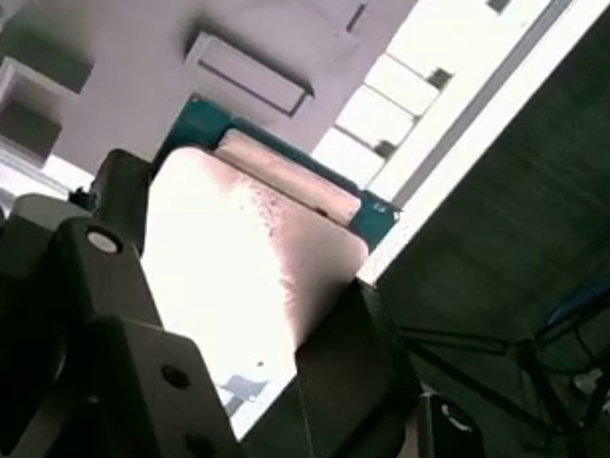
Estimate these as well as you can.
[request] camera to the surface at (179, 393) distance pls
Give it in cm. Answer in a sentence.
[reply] The estimated depth of the surface at (179, 393) from the camera is 8 cm.
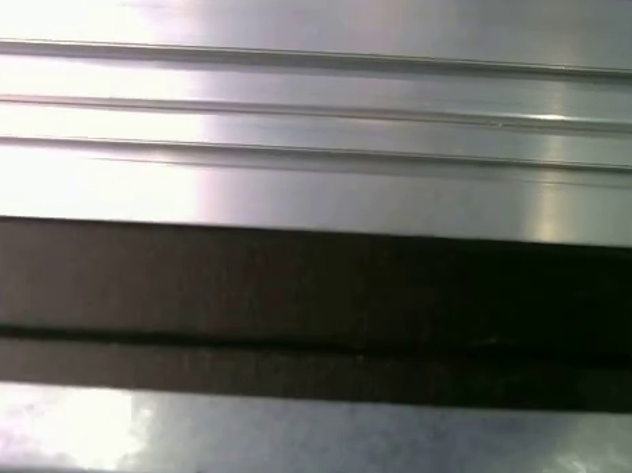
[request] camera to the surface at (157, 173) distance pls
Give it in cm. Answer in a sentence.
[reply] The estimated depth of the surface at (157, 173) from the camera is 23 cm.
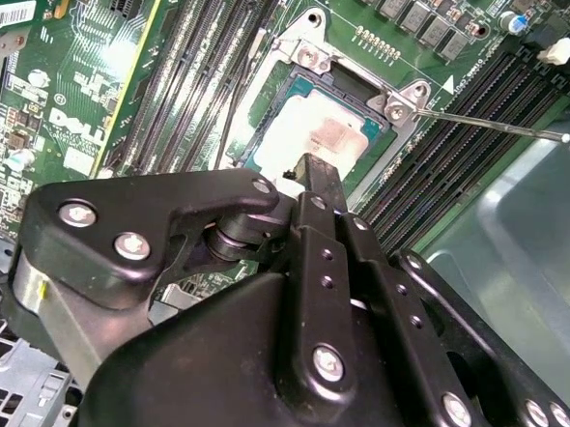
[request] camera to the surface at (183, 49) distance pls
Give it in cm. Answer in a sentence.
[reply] The estimated depth of the surface at (183, 49) from the camera is 16 cm.
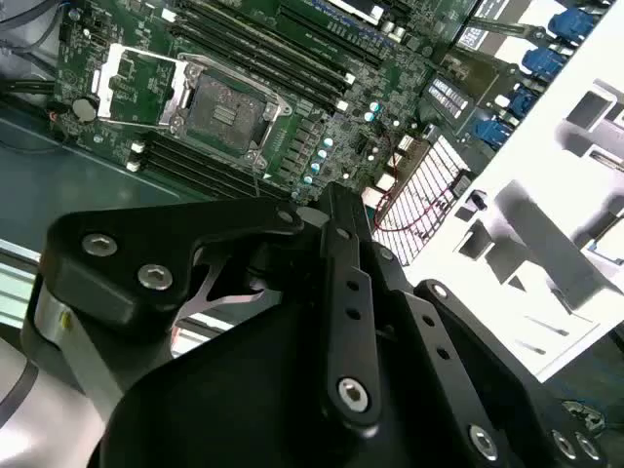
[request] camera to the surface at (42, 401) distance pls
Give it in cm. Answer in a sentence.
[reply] The estimated depth of the surface at (42, 401) from the camera is 39 cm.
